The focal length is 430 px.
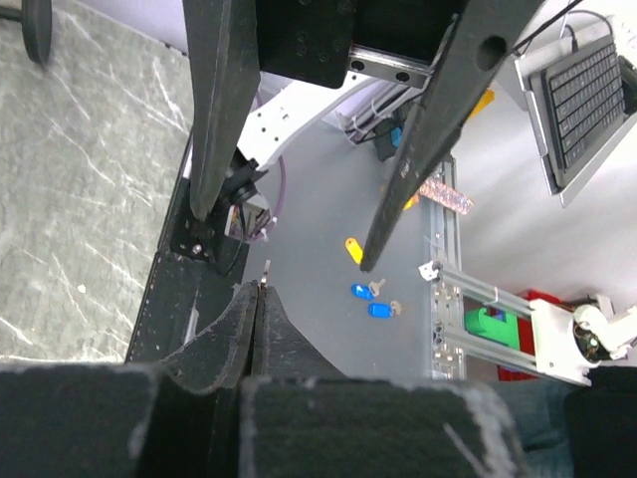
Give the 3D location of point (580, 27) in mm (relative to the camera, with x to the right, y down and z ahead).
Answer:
(382, -310, 664)

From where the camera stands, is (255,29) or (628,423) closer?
(255,29)

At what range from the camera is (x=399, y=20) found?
0.557ft

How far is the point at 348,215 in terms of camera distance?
0.782 meters

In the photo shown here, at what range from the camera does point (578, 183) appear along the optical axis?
1.950 feet

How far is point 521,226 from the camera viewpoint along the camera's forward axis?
5.038ft

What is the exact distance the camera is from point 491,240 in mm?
1633

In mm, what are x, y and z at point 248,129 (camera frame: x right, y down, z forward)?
(-82, -126, 495)

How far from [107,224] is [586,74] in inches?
26.67

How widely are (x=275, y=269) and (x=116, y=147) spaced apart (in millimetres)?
294

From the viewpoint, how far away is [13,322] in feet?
1.460

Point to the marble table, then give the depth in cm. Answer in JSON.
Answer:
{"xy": [8, 199], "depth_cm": 48.2}

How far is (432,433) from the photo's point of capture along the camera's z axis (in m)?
0.032

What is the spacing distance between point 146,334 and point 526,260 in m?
1.605

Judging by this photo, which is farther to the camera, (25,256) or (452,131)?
(25,256)

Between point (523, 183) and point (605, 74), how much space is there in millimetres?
653

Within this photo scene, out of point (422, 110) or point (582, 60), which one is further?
point (582, 60)

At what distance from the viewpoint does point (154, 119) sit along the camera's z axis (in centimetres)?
63.0
